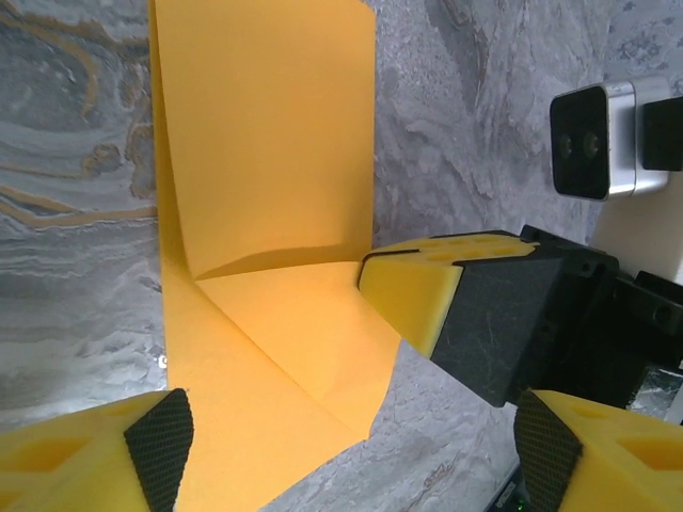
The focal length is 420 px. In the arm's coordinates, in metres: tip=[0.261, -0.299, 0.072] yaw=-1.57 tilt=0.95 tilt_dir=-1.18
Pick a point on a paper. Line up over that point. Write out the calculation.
Paper: pixel (267, 139)
Spot straight below the gripper: (205, 355)
Error right in the picture ≈ 0.025 m
Error up in the picture ≈ 0.068 m
Picture right, in the arm's axes = (cos(yaw), sin(yaw)) = (cos(-1.57), sin(-1.57)) = (0.001, -1.000)
Picture up, in the arm's axes = (-sin(yaw), cos(yaw)) = (1.000, 0.001)
Move = error right × picture right + error up × picture up = 0.025 × (0.001, -1.000) + 0.068 × (1.000, 0.001) = (0.068, -0.025) m
New position = tip + move = (0.261, -0.299) + (0.068, -0.025) = (0.329, -0.324) m
Length of the move = √(0.068² + (-0.025)²) = 0.072 m
Lined up to begin with (within 0.02 m)? 0.072 ≥ 0.02, so no
